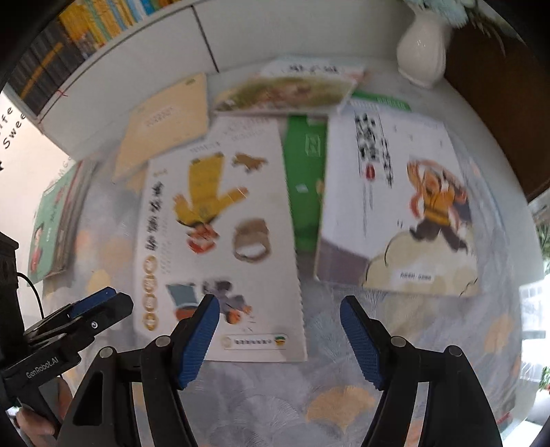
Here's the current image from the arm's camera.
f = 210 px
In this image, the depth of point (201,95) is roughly 25.9cm.
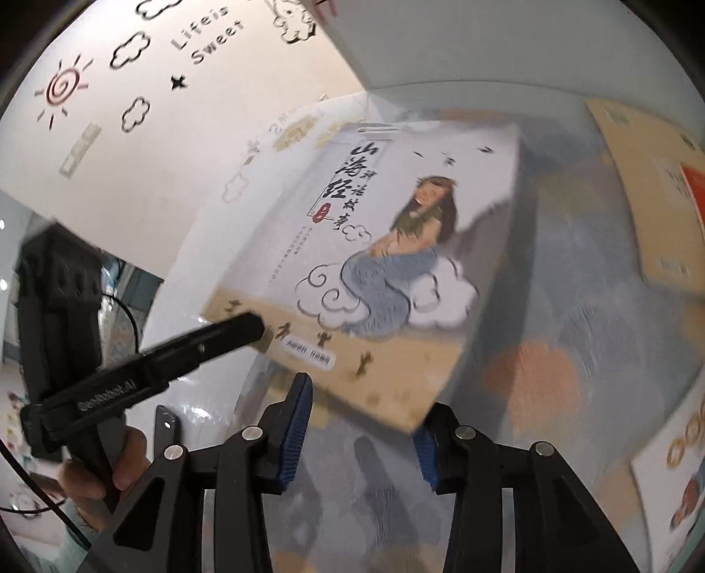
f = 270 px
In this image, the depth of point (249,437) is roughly 7.5cm.
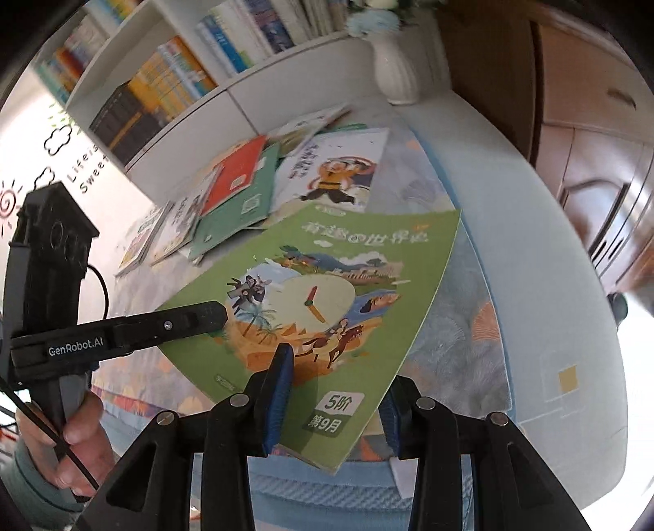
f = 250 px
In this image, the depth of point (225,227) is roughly 33.5cm.
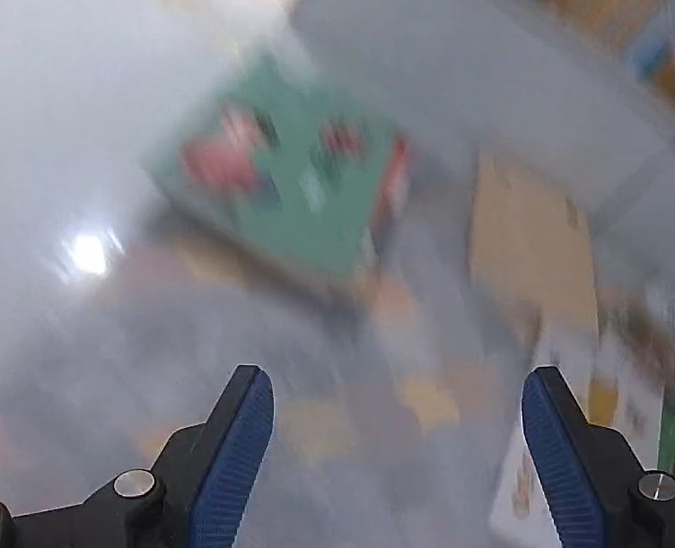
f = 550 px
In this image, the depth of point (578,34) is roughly 52.1cm.
